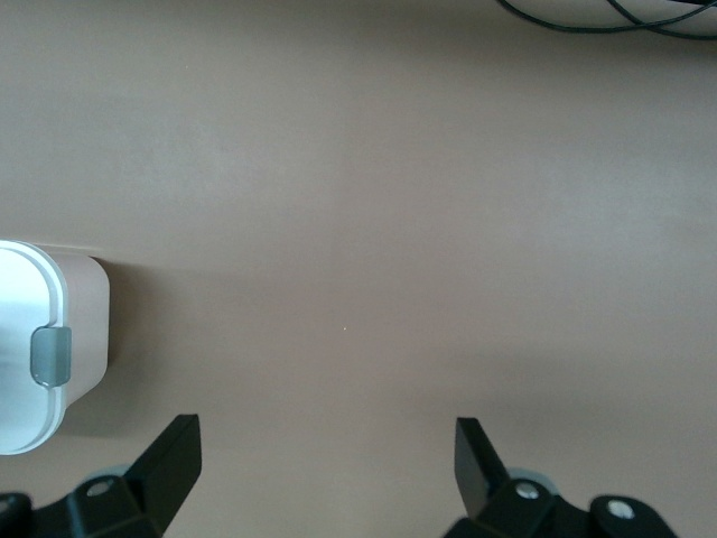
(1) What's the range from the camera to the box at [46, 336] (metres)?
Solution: It's roughly 0.456 metres from the lens.
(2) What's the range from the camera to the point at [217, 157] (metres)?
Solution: It's roughly 0.597 metres from the lens.
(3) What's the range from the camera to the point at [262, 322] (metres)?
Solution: It's roughly 0.614 metres from the lens.
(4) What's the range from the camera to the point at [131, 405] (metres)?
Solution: It's roughly 0.623 metres from the lens.
